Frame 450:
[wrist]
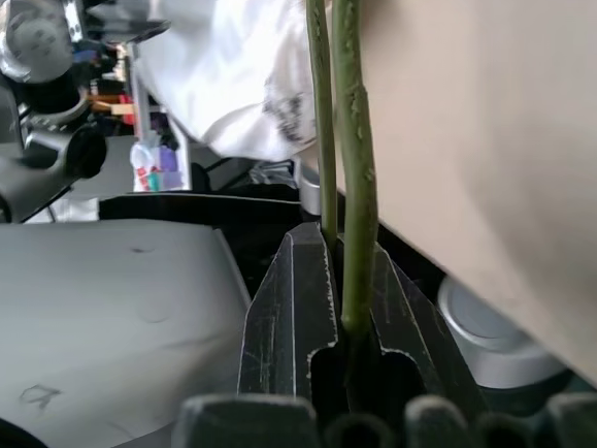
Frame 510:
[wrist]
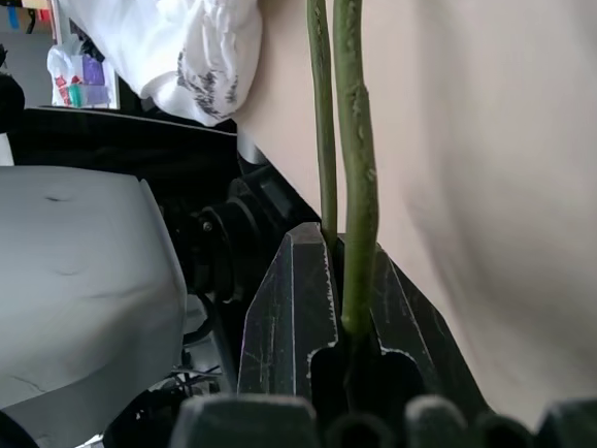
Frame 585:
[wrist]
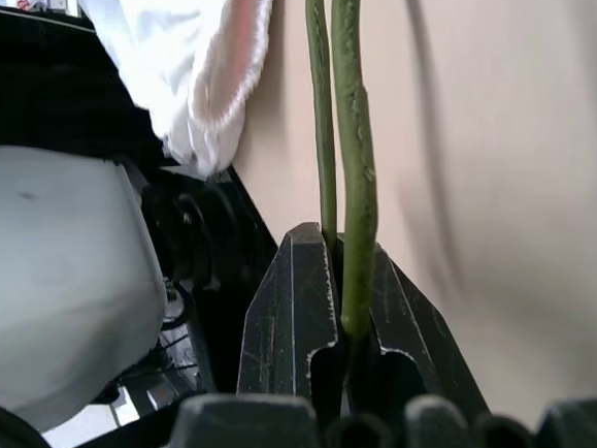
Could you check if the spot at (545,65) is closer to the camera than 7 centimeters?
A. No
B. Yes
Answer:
A
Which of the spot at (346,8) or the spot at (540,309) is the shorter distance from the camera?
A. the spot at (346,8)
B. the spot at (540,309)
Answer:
A
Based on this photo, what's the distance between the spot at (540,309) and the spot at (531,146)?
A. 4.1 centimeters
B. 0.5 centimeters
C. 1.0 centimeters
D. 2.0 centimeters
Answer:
A
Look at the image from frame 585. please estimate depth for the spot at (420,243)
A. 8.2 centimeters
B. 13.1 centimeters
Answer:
B
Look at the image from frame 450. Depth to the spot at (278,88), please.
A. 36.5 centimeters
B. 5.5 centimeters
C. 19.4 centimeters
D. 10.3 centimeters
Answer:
C
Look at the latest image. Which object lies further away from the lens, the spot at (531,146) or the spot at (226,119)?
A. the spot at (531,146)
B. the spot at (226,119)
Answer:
B
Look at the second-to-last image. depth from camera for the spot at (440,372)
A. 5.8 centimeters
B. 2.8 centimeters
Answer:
A
